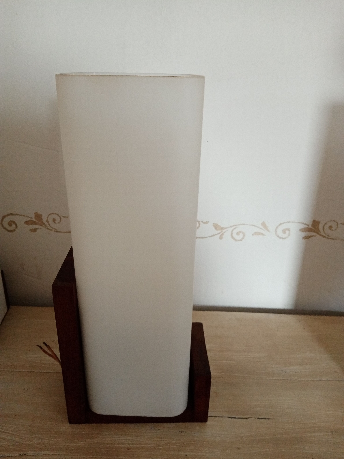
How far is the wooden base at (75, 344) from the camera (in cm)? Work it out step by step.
Edge pixels: (71, 246), (71, 423)
Real size ≈ 20.8 cm
Size in the image = 423 - 246 = 177 px
Focal length ≈ 340 px
Depth = focal length · real size / size in the image = 340 · 20.8 / 177 = 40.0 cm
